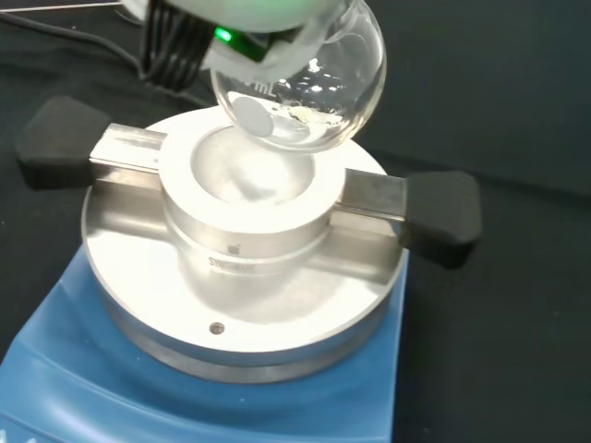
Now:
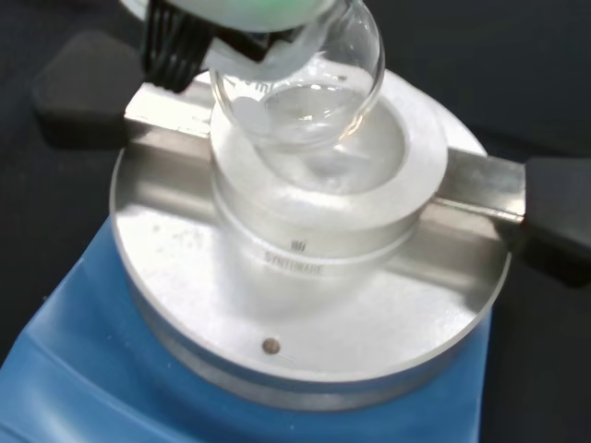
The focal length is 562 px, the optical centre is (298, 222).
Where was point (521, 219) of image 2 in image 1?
[403, 218]
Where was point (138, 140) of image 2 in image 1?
[102, 179]
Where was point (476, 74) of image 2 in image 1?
[396, 111]
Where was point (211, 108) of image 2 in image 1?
[158, 150]
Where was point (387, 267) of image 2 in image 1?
[308, 264]
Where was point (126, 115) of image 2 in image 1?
[91, 159]
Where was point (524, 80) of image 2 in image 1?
[437, 114]
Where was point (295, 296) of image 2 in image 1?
[236, 291]
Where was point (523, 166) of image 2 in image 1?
[405, 180]
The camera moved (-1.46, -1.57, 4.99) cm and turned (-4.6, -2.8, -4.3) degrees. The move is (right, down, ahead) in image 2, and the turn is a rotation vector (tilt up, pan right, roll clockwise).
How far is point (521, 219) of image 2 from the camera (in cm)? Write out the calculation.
Same point in image 1: (403, 218)
Lens distortion: small
With the camera's turn undone = (403, 218) rotated by (4.6, 2.8, 4.3) degrees = (434, 182)
Disparity in x = 434 - 521 = -87 px
Pixels from centre = 434 - 298 = 136 px
Depth = (focal length × move right - pixels from centre × move ahead) / disparity = (562 × (-1.46) - 136 × 4.99) / (-87) = (-820.52 - 678.64) / (-87) = -1499.16 / (-87) = 17.2 cm
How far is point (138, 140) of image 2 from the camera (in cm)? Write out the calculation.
Same point in image 1: (102, 179)
Lens distortion: small
With the camera's turn undone = (102, 179) rotated by (4.6, 2.8, 4.3) degrees = (136, 121)
Disparity in y = 121 - 140 = -19 px
Pixels from centre = 121 - 222 = -101 px
Depth = (focal length × move down - pixels from centre × move ahead) / disparity = (562 × (-1.57) - (-101) × 4.99) / (-19) = (-882.34 - (-503.99)) / (-19) = -378.35 / (-19) = 19.9 cm
